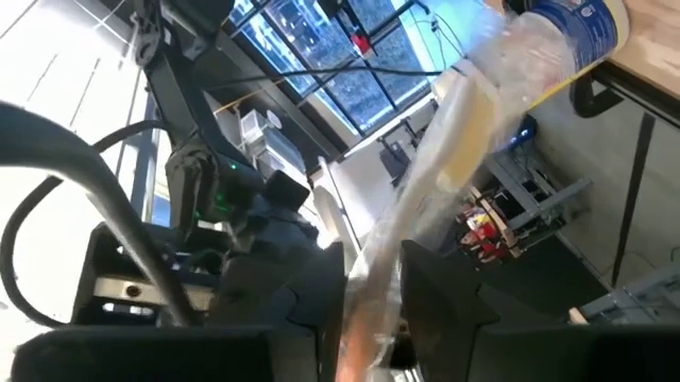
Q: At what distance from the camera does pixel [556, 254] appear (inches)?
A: 163.3 inches
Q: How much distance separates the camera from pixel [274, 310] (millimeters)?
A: 63 millimeters
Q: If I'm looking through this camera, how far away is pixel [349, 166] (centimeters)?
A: 543.8 centimeters
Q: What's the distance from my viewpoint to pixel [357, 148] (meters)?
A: 5.671 meters
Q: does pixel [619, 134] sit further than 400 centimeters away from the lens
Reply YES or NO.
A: NO
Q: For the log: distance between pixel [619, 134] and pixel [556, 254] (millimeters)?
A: 2427 millimeters
